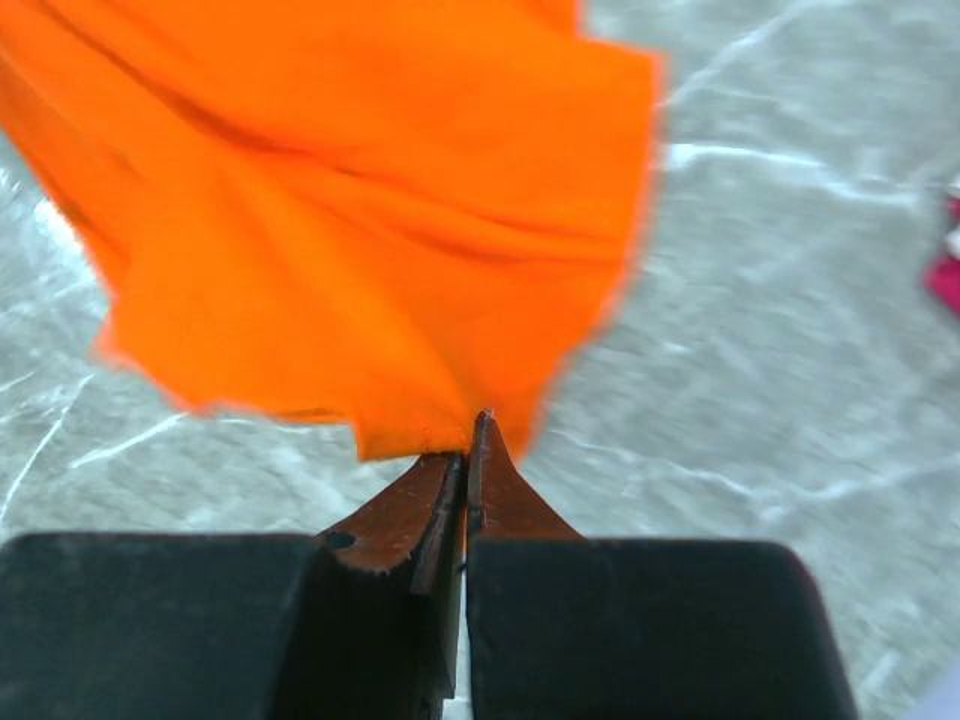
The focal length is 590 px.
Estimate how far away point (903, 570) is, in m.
0.37
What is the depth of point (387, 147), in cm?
26.8
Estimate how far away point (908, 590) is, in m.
0.38
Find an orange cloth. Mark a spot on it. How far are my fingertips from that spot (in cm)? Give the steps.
Where the fingertips would meet: at (470, 430), depth ~ 14.9 cm
Orange cloth: at (351, 213), depth ~ 27.8 cm
Ahead = object depth - fingertip depth = 27.8 - 14.9 = 12.9 cm
Right of the fingertips ~ -6.1 cm
Down from the fingertips ~ -8.6 cm
Straight-line distance = sqrt(ahead**2 + right**2 + down**2) = sqrt(12.9**2 + (-6.1)**2 + (-8.6)**2) = 16.7 cm
